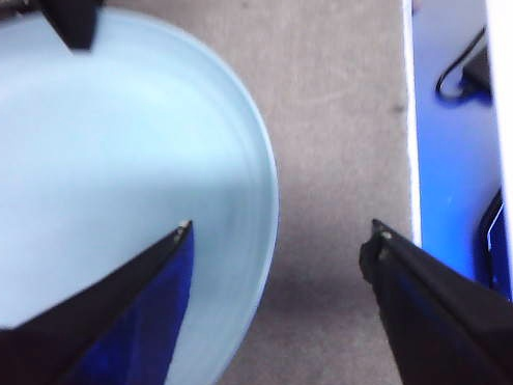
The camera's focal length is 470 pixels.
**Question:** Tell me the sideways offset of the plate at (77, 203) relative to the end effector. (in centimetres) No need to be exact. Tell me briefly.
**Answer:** My estimate is 9 cm left.

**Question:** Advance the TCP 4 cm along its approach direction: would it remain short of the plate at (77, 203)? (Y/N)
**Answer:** Y.

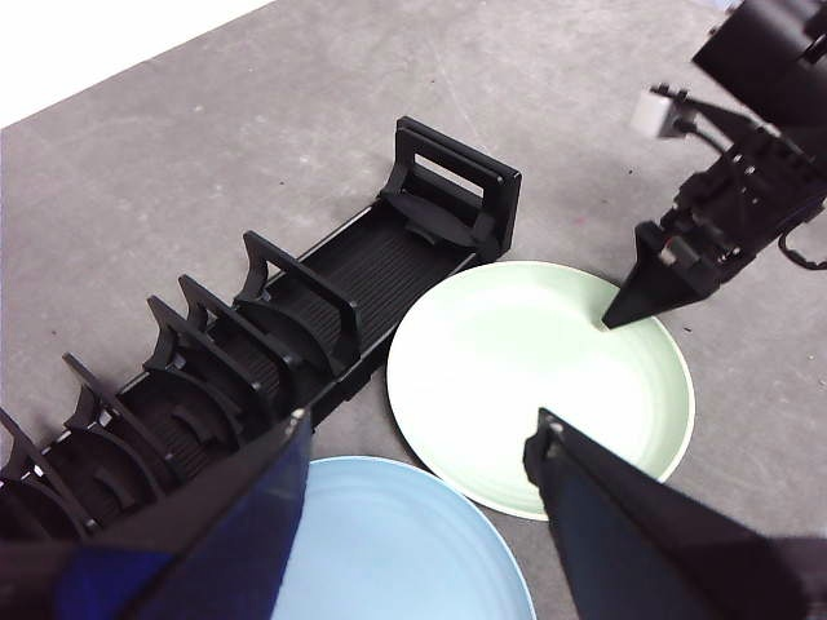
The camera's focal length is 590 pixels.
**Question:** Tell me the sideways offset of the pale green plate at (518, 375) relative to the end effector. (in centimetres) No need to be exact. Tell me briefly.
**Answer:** My estimate is 7 cm right.

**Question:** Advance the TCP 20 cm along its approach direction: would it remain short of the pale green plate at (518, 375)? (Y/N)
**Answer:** Y.

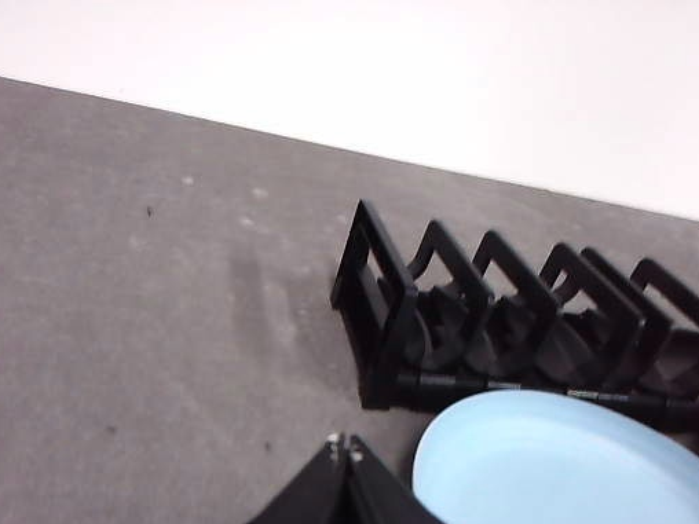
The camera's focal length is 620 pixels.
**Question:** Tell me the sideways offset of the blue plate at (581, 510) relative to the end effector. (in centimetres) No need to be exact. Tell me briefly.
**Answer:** My estimate is 13 cm right.

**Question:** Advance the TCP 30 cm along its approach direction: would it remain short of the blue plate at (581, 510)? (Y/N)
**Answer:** N.

